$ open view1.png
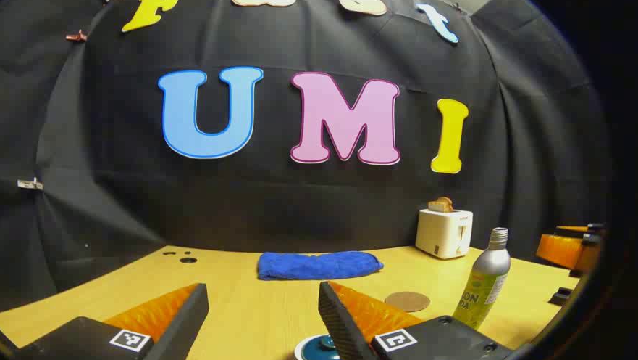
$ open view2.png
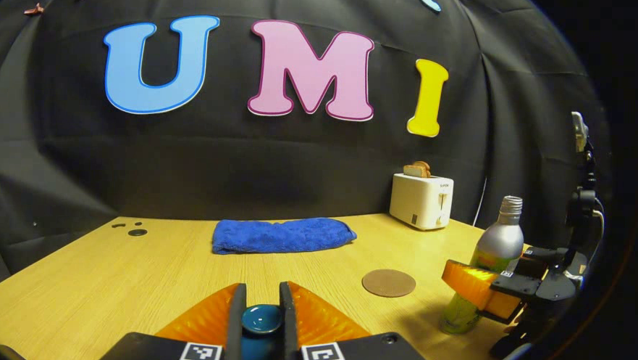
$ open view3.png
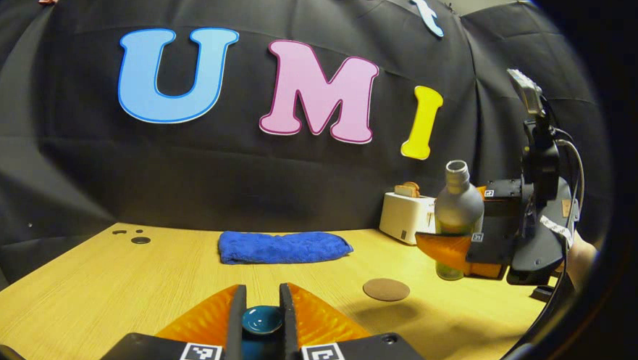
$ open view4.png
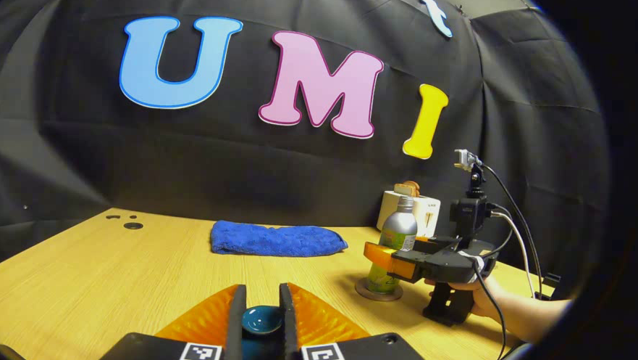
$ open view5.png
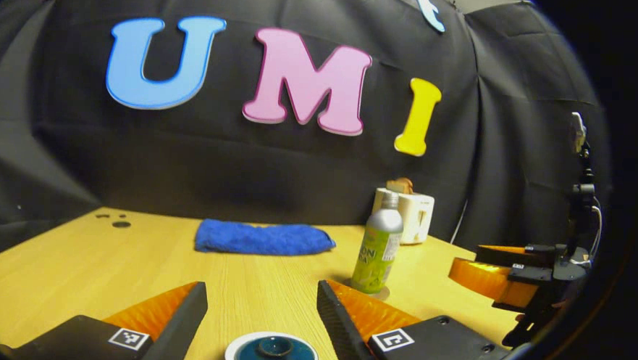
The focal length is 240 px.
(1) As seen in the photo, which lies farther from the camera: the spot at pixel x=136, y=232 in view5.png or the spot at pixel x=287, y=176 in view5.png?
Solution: the spot at pixel x=287, y=176 in view5.png
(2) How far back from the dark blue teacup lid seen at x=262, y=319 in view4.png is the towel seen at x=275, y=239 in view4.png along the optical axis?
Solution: 446 millimeters
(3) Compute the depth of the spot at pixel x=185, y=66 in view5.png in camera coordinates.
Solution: 461 millimeters
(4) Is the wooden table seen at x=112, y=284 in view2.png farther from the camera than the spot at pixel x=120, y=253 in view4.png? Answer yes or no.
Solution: no
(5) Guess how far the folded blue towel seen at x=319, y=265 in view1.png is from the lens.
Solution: 610 millimeters
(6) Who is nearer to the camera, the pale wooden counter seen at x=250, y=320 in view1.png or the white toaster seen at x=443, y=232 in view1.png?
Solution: the pale wooden counter
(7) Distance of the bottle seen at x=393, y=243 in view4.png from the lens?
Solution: 377 millimeters
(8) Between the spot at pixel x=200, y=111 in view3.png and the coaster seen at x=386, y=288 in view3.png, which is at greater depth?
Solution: the spot at pixel x=200, y=111 in view3.png
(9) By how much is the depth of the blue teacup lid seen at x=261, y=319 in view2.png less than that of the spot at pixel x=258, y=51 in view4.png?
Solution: 432 millimeters
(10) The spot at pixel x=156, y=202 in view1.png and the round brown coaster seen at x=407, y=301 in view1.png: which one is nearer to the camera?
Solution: the round brown coaster seen at x=407, y=301 in view1.png
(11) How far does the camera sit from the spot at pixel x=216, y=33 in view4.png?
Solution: 462 millimeters
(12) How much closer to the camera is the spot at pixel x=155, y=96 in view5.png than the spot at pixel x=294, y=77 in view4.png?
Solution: 143 millimeters
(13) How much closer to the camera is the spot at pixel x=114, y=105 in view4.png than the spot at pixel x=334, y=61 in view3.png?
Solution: 243 millimeters
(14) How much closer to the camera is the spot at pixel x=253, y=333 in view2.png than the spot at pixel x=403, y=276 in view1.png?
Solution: 468 millimeters
